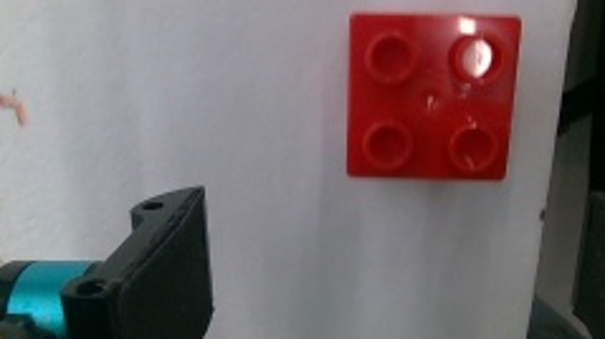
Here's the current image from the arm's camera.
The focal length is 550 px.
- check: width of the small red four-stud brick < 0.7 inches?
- no
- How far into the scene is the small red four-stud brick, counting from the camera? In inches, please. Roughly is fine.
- 4 inches
